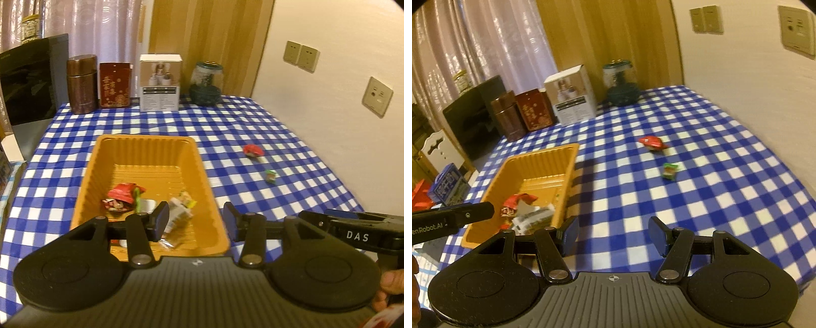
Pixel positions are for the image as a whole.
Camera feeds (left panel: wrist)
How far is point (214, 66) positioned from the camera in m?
0.62

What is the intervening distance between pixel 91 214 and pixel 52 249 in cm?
23.1

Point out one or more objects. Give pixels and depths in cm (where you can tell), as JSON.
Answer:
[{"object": "brown canister", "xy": [82, 84], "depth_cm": 49.6}, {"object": "black appliance", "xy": [30, 81]}, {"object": "small green wrapped snack", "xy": [270, 176], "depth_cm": 42.9}, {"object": "white box", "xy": [160, 83], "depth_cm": 56.6}, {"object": "red wrapped snack", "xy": [253, 151], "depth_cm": 45.9}, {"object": "red tin", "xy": [114, 86], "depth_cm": 55.4}]

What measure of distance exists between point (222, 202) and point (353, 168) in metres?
0.43

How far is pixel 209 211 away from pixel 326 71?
0.58 m

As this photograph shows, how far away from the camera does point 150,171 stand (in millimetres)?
405

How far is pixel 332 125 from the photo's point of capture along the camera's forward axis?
48.3 cm

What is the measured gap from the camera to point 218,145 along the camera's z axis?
51.4 cm

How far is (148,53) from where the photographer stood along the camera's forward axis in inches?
23.84

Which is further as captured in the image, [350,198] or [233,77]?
[233,77]

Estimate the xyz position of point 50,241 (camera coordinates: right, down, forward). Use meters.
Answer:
(-0.247, 0.138, 0.223)

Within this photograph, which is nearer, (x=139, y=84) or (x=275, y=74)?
(x=139, y=84)

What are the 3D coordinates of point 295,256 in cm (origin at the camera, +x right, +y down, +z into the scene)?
(3.7, 3.6, 5.6)

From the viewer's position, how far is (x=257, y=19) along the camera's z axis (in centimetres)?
61.8

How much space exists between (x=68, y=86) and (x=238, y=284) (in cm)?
68.5

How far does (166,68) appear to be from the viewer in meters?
0.54

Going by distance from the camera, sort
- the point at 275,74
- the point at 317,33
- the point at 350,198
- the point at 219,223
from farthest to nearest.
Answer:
the point at 275,74 → the point at 317,33 → the point at 350,198 → the point at 219,223

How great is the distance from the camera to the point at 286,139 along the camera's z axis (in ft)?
2.00
